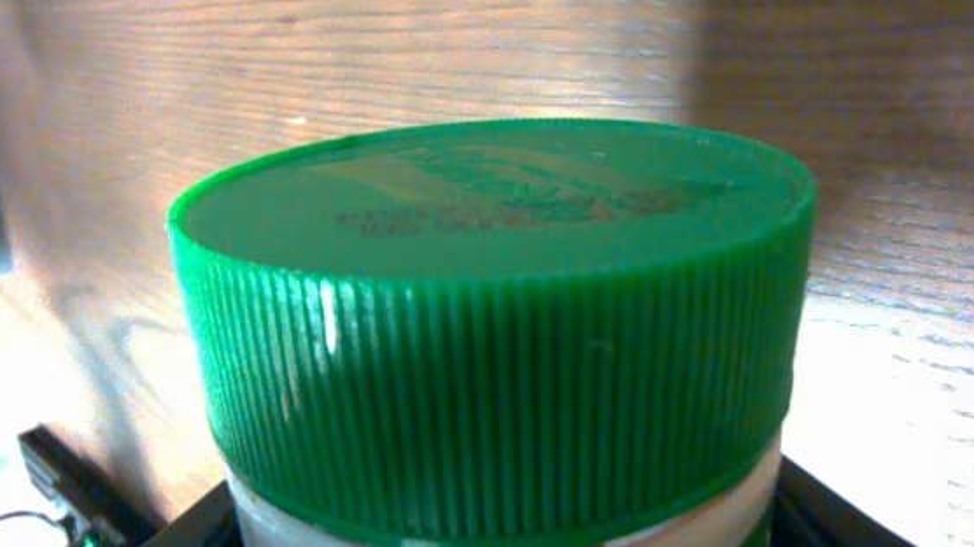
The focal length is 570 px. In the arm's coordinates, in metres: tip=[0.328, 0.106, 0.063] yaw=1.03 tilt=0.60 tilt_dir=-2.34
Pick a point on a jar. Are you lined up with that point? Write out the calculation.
Jar: pixel (493, 297)
Where the gripper would land if it went straight down: (650, 329)
Error right in the picture ≈ 0.018 m (measured in the arm's xy plane; from this camera angle, the point appears left of the landing spot)
Error up in the picture ≈ 0.044 m
Picture right, in the arm's axes = (cos(yaw), sin(yaw)) = (cos(1.03), sin(1.03)) = (0.515, 0.857)
Picture up, in the arm's axes = (-sin(yaw), cos(yaw)) = (-0.857, 0.515)
Move = error right × picture right + error up × picture up = 0.018 × (0.515, 0.857) + 0.044 × (-0.857, 0.515) = (-0.028, 0.038) m
Goal = tip + move = (0.328, 0.106) + (-0.028, 0.038) = (0.300, 0.144) m
Length of the move = √((-0.028)² + 0.038²) = 0.047 m
Lined up (within 0.02 m)? 0.047 ≥ 0.02, so no
